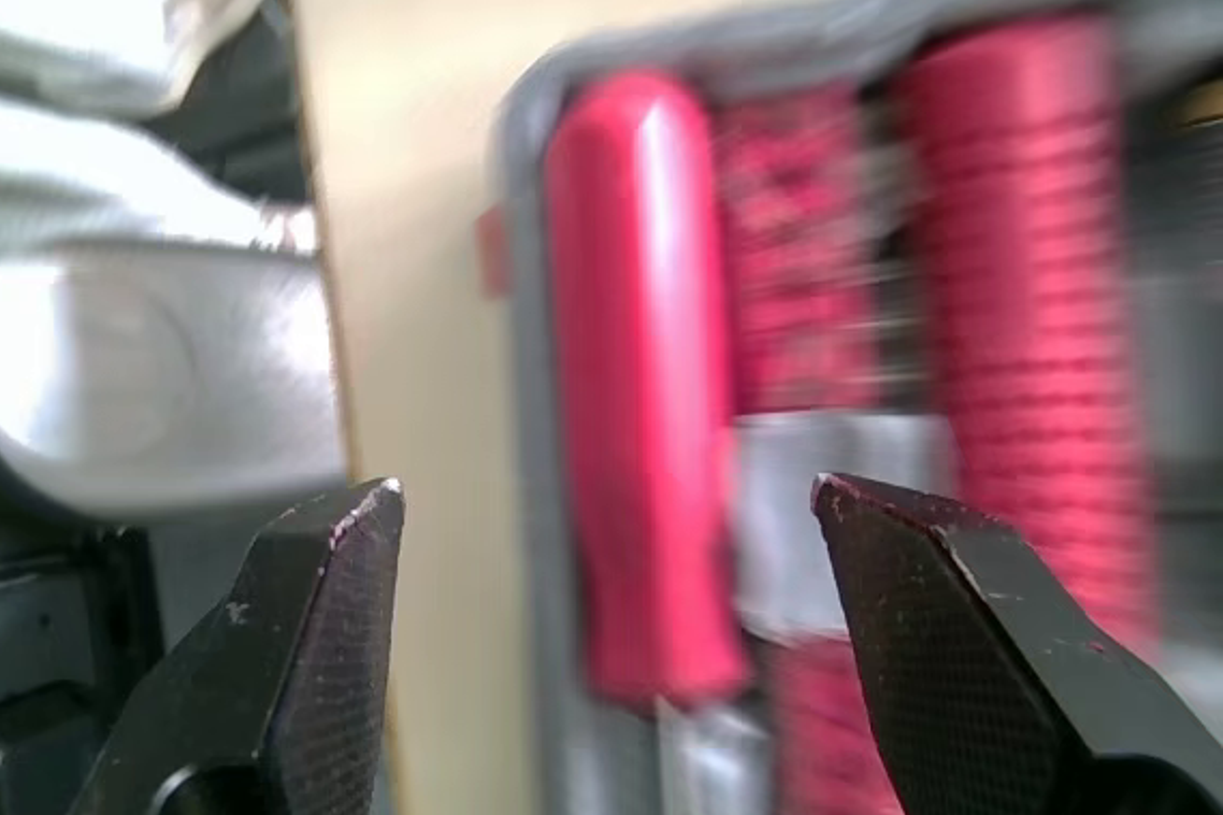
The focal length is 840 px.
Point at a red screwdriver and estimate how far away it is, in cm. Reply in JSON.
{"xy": [643, 394], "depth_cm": 12.4}
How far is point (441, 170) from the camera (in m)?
0.16
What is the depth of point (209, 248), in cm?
28.8
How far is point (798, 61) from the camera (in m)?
0.12
